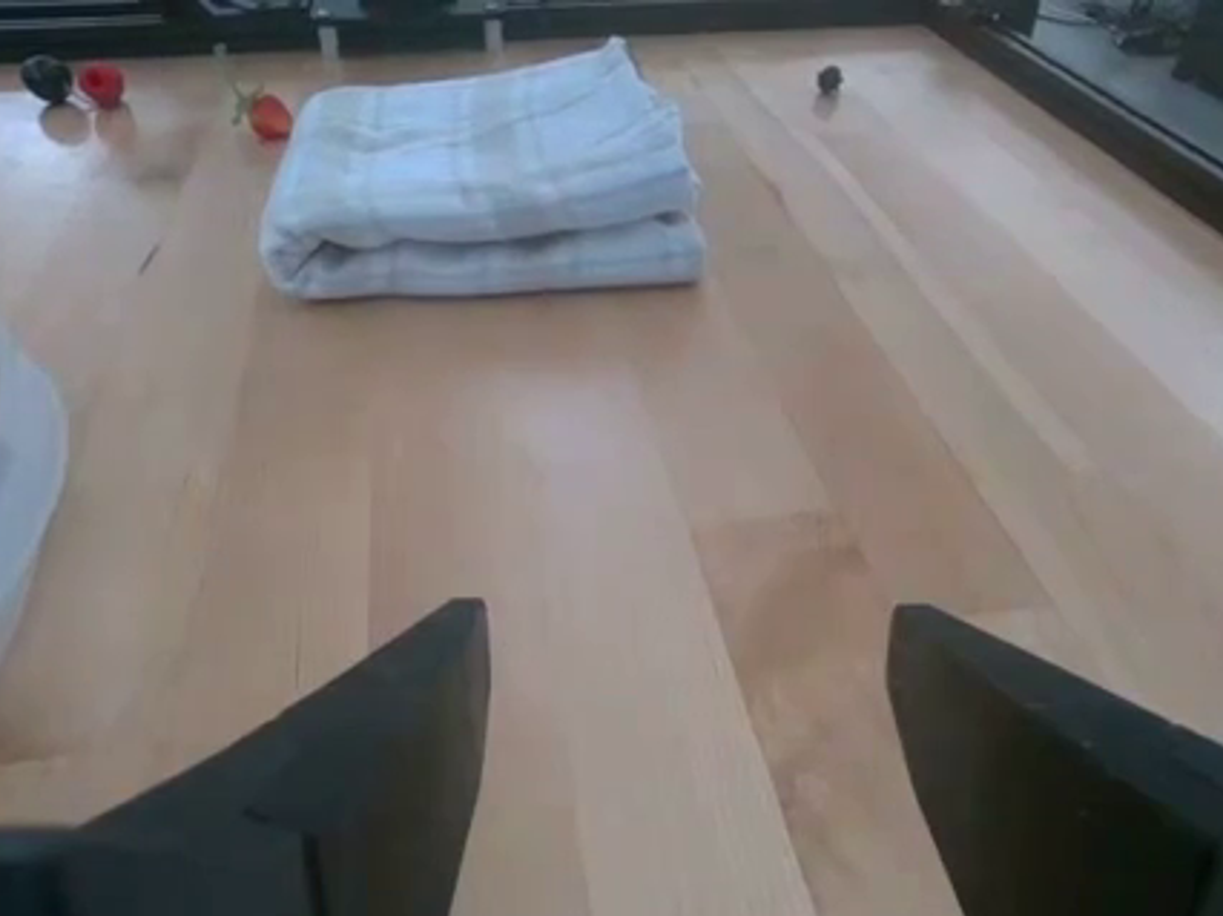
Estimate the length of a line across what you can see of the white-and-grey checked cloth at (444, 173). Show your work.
Real span ≈ 16.2 cm
Endpoints: (272, 184), (685, 159)
Span in pixels = √((685 - 272)² + (184 - 159)²) = 414 px
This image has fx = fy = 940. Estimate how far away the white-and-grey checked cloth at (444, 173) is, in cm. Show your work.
Distance = focal length × real span / span in pixels = 940 × 16.2 / 414 = 36.8 cm
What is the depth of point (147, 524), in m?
0.28
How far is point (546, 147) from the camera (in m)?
0.37
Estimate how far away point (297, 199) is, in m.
0.35
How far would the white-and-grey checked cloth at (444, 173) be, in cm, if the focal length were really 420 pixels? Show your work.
Distance = focal length × real span / span in pixels = 420 × 16.2 / 414 = 16.4 cm
